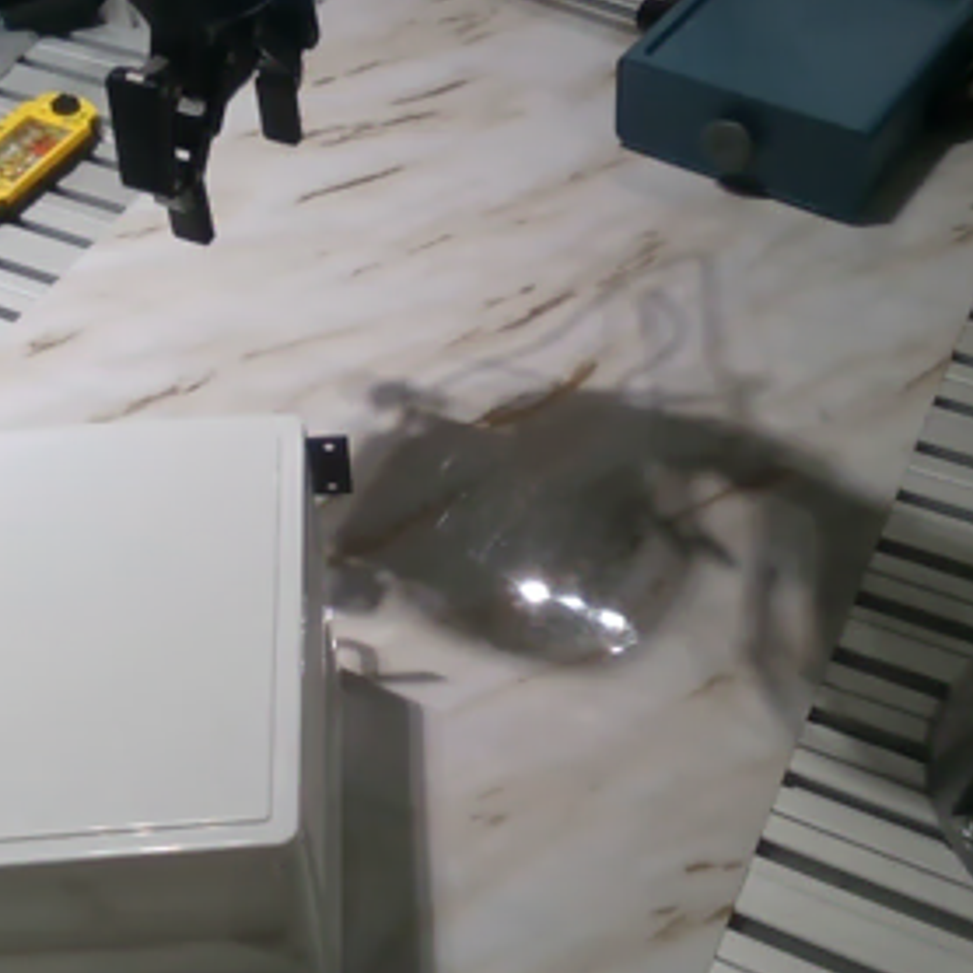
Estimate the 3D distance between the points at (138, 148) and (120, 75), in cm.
3.4
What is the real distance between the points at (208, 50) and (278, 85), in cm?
8.9
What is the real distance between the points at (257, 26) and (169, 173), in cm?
8.4
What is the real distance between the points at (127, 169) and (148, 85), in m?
0.049
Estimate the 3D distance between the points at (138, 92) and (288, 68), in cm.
11.9
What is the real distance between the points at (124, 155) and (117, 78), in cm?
3.8
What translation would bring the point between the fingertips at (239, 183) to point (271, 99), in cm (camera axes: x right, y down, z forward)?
1.5, -4.5, 0.8
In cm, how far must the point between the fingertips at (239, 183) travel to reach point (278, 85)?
5.4
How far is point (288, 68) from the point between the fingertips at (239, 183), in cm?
6.3
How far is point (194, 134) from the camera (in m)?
0.757
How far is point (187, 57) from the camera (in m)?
0.732
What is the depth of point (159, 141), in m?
0.730
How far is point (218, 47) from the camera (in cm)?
74.8
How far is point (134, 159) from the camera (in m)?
0.751
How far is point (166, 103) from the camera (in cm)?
72.4
